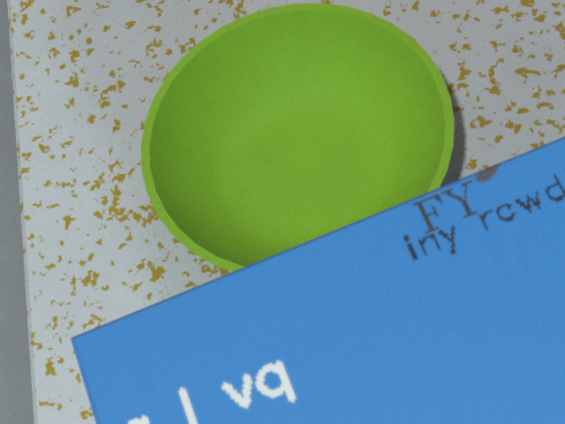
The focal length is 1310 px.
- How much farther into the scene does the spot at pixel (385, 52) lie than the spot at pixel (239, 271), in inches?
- 9.7 inches
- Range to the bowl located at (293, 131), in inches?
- 18.1 inches
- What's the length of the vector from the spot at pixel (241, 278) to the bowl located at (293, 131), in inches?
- 10.3 inches
